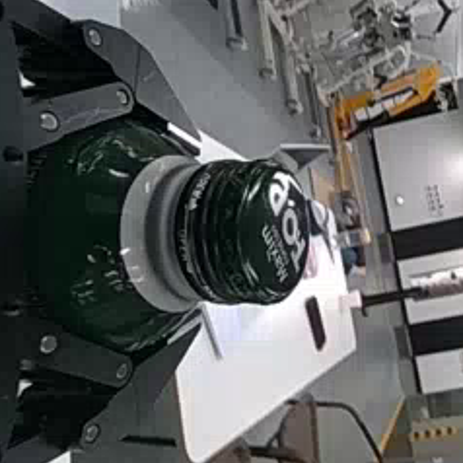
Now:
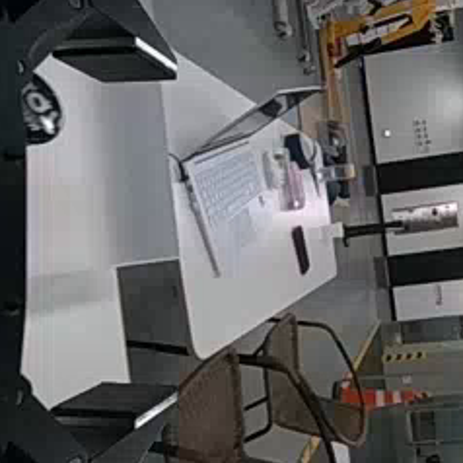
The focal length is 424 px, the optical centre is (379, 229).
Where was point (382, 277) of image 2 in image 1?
[404, 347]
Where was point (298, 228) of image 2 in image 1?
[312, 299]
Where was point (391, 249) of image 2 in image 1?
[412, 317]
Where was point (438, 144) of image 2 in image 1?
[452, 208]
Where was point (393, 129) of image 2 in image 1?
[406, 196]
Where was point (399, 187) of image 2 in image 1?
[415, 253]
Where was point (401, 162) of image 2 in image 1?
[416, 227]
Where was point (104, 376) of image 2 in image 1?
out of view
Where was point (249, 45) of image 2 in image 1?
[262, 123]
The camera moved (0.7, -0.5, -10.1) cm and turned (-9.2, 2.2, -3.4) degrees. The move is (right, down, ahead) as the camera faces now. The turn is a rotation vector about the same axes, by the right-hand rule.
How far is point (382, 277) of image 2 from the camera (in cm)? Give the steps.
Same point in image 1: (404, 347)
Lens distortion: small
Without the rotation = (404, 347) rotated by (9.2, -2.2, 3.4) degrees = (382, 277)
Shift in x = 382 - 382 = 0 px, too small to triangulate
Estimated depth ~ 855.8 cm
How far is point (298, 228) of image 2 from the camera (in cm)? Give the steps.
Same point in image 1: (312, 299)
Lens distortion: small
Without the rotation = (312, 299) rotated by (9.2, -2.2, 3.4) degrees = (294, 226)
Shift in x = 294 - 298 = -4 px, too small to triangulate
Estimated depth ~ 141.2 cm
